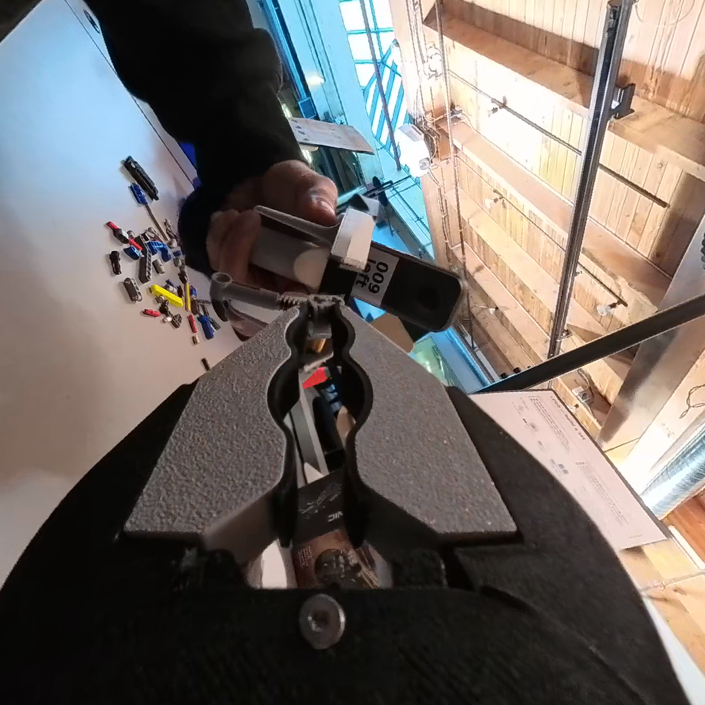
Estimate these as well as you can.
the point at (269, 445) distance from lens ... 7.8cm
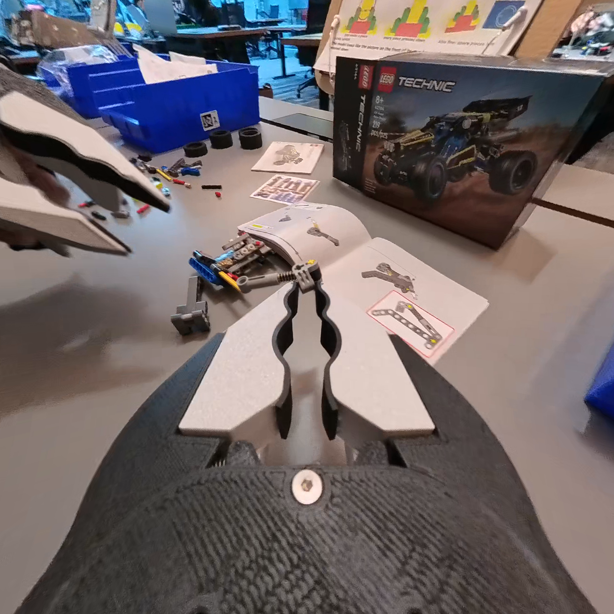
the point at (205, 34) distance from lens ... 239.3cm
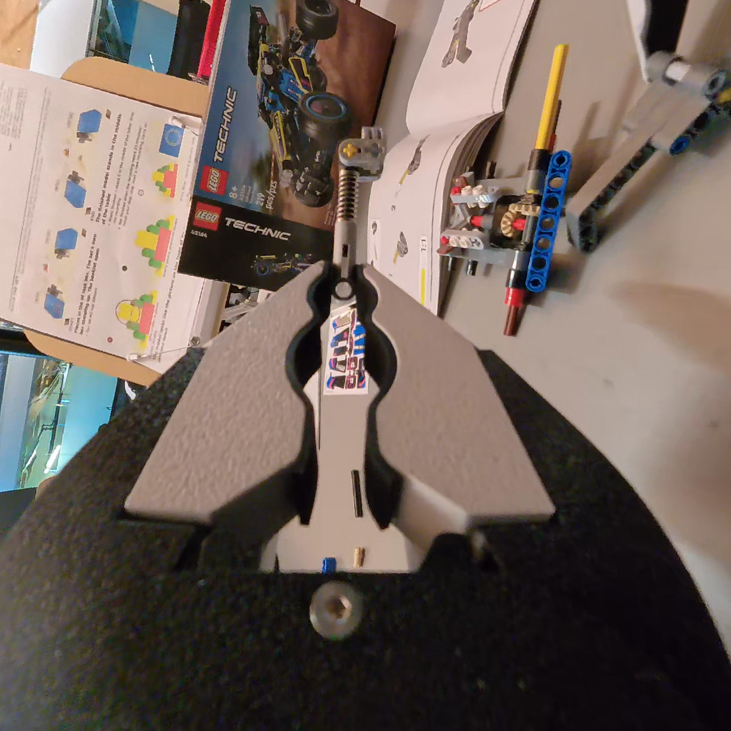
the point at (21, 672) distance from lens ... 4.9cm
